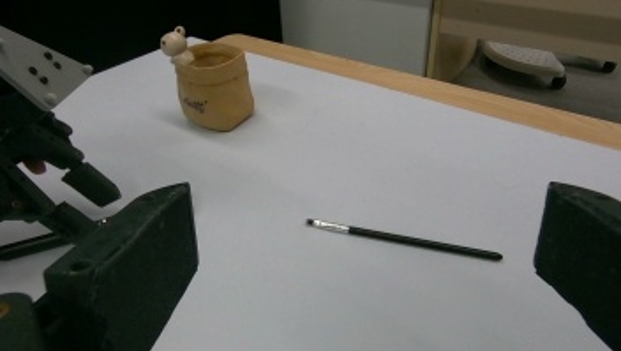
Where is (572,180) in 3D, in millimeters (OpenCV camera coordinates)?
(235, 5, 329)

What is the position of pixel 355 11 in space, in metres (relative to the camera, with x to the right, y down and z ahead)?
(0.186, -0.670, 1.553)

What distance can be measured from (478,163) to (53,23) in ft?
3.792

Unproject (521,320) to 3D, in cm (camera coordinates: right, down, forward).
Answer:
(13.3, 9.1, 23.3)

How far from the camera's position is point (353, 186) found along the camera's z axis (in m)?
0.347

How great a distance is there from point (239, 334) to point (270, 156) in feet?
0.627

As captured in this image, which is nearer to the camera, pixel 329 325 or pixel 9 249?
pixel 329 325

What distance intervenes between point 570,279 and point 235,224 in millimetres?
268

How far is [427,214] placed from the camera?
1.024 ft

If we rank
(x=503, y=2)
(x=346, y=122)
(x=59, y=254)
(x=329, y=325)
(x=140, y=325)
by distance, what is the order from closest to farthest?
(x=140, y=325), (x=329, y=325), (x=59, y=254), (x=346, y=122), (x=503, y=2)

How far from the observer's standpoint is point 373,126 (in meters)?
0.422

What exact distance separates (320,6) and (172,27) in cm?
63.2

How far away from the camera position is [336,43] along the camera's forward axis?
5.527ft

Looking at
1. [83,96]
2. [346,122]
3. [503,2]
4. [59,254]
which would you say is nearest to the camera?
[59,254]

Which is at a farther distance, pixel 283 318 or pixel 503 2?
pixel 503 2

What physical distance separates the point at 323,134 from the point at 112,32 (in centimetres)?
103.4

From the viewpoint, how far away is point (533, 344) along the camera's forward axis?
0.723 feet

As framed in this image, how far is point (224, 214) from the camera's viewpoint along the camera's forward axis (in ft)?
1.087

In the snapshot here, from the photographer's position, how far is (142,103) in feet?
1.665

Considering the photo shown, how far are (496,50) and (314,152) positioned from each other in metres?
1.711

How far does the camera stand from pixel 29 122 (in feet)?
0.864

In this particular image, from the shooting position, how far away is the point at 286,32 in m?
1.785

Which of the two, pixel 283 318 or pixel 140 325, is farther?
pixel 283 318
